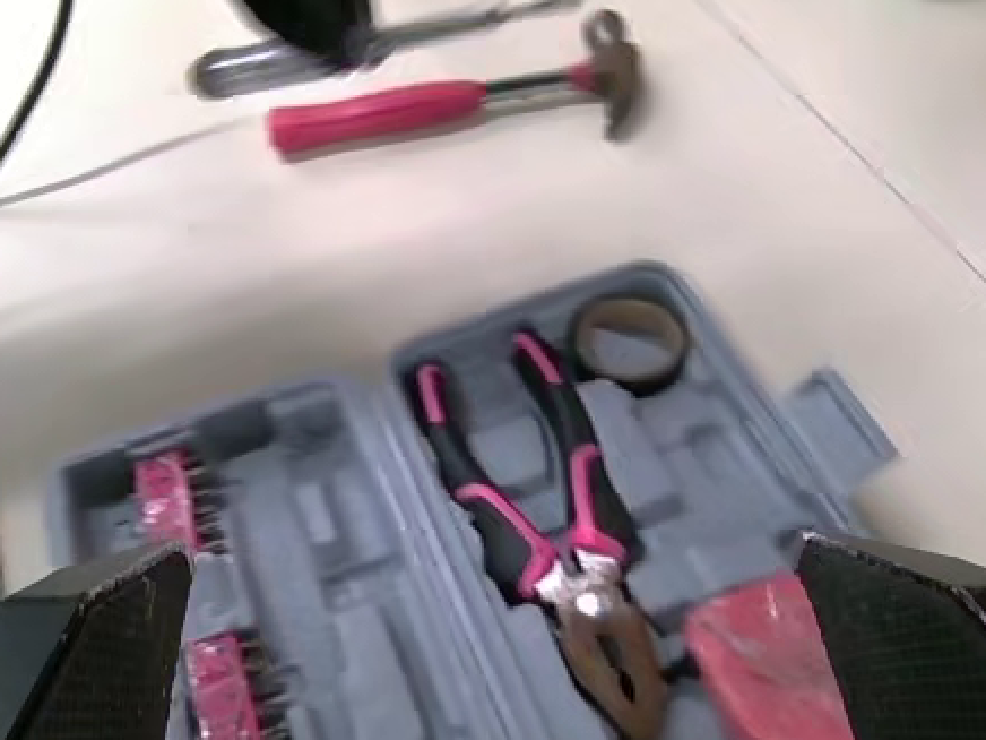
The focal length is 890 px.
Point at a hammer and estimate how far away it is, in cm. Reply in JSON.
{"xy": [301, 130], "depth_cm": 41.8}
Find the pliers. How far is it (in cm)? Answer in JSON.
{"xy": [573, 573], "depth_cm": 28.2}
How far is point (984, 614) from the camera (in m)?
0.072
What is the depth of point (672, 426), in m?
0.309
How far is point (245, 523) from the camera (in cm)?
31.4
